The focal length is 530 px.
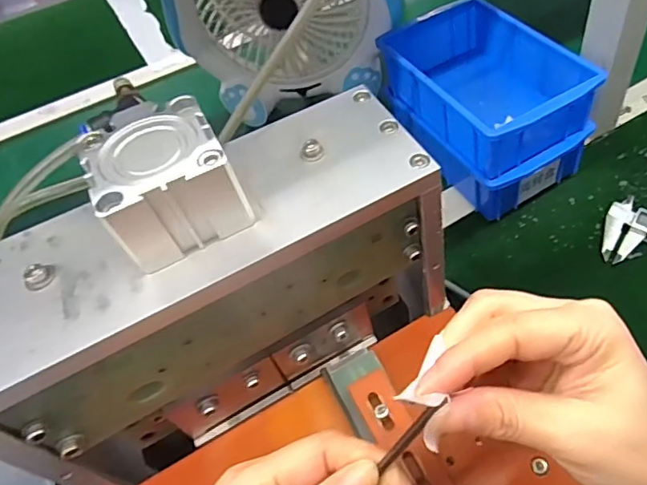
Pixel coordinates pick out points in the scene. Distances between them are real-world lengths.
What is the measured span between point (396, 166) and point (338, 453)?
0.129m

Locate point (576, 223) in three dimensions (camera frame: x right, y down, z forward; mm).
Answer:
(248, -18, 491)

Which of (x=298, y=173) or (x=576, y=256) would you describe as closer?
(x=298, y=173)

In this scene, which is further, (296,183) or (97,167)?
(296,183)

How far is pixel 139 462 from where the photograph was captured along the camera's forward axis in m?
0.333

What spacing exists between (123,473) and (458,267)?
308mm

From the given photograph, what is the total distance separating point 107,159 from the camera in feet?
0.752

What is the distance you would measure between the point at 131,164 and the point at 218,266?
0.054 m

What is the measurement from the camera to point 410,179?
248 millimetres

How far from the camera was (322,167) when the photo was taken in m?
0.265

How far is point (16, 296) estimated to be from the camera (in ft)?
0.824

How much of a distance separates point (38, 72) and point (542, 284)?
0.840m

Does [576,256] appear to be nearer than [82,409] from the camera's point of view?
No

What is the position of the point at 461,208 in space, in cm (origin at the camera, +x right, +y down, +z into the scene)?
(14.2, -3.5, 52.8)

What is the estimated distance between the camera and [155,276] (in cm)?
24.3

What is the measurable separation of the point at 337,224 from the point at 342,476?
0.340ft

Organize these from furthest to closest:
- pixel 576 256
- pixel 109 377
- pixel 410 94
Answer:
pixel 410 94 > pixel 576 256 > pixel 109 377

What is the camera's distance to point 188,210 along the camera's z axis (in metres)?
0.230

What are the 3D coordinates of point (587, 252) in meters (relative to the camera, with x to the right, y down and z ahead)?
(0.248, 0.010, 0.471)

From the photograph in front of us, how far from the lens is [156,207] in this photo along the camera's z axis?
0.222 metres

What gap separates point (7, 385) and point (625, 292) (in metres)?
0.441

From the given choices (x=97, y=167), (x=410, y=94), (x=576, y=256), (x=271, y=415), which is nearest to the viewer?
(x=97, y=167)

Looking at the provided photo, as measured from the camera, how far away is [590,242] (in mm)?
474
